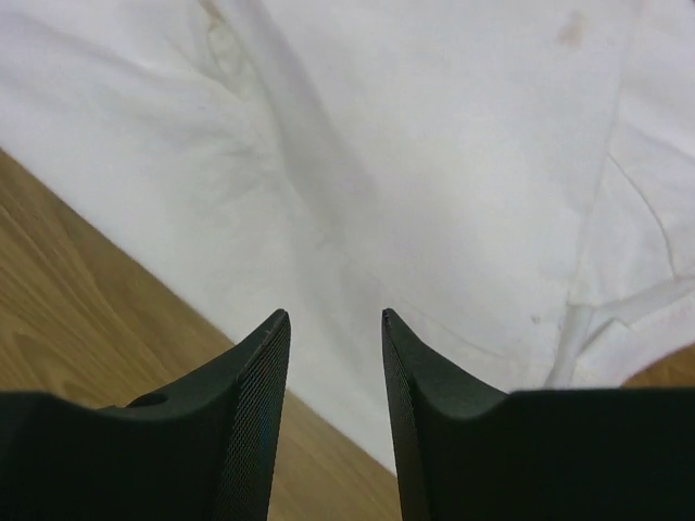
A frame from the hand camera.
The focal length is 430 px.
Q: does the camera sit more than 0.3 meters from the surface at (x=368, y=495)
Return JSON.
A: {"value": false}
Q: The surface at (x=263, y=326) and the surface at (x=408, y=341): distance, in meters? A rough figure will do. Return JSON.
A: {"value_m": 0.04}
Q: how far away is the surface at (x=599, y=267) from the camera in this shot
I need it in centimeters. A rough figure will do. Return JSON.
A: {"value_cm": 21}
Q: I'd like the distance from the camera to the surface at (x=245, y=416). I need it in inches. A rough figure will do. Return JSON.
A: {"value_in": 3}
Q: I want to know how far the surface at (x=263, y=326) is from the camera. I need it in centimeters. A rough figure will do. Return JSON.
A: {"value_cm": 13}
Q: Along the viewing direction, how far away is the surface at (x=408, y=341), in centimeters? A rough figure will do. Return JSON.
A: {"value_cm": 11}
